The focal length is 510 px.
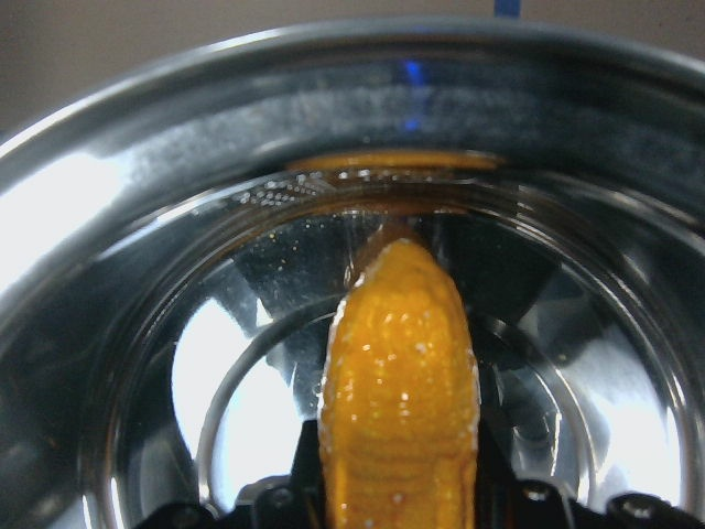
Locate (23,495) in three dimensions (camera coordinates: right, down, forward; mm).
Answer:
(-88, 61, 132)

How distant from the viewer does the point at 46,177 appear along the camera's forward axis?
3.34 inches

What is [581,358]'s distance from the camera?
0.173m

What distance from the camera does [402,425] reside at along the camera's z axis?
11.8 cm

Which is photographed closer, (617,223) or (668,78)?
(668,78)

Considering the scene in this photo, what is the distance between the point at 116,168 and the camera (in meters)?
0.087

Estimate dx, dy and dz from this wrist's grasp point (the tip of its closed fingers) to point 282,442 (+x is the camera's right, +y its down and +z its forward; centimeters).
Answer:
(-3.8, 0.5, 2.3)

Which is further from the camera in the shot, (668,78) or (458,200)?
(458,200)

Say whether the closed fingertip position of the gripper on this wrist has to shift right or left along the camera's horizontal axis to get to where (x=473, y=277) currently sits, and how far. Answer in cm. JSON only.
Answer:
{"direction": "right", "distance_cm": 2.7}

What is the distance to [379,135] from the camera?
3.52 inches

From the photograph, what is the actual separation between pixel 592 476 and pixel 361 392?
10.8 centimetres

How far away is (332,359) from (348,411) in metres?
0.014

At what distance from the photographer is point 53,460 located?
0.143m

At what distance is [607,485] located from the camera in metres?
0.174

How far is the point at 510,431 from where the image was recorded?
0.182m

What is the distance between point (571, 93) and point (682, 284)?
0.074 meters

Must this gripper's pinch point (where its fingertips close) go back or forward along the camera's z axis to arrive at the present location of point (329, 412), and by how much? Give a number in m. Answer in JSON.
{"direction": "back", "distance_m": 0.035}

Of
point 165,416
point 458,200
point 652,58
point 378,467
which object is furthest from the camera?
point 165,416

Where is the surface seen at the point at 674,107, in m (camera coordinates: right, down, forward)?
(0.051, -0.025, 0.081)

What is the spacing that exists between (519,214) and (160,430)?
5.44 inches

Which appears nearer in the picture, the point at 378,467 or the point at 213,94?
the point at 213,94

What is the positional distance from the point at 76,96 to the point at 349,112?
17.2 centimetres

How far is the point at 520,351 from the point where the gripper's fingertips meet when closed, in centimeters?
5.8

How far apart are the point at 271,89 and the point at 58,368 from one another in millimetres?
96

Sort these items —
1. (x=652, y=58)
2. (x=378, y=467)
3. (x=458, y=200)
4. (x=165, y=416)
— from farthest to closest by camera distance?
(x=165, y=416)
(x=458, y=200)
(x=378, y=467)
(x=652, y=58)

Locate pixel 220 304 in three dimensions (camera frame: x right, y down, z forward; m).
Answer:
(-0.046, 0.015, 0.170)

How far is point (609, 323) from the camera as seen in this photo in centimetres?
16.3
